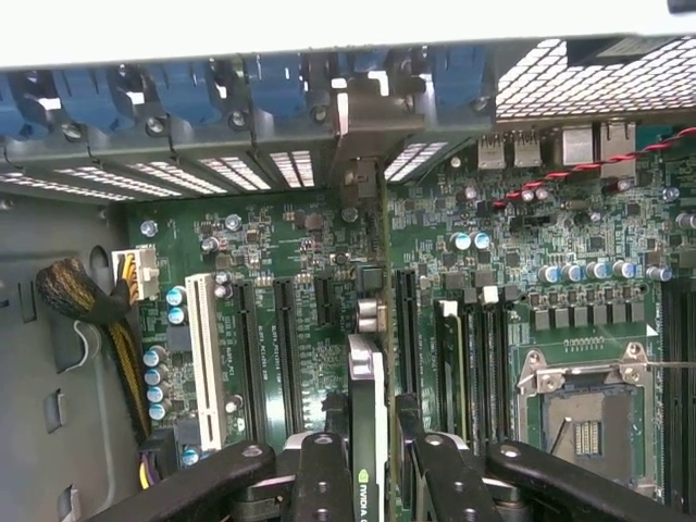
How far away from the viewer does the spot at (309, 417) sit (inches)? 8.8 in.
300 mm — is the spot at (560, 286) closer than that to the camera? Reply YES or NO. YES.
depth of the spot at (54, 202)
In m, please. 0.167 m.
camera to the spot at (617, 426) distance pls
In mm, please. 231 mm.
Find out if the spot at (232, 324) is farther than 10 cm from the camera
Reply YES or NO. YES.
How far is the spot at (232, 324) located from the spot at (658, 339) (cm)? 22.8 cm.
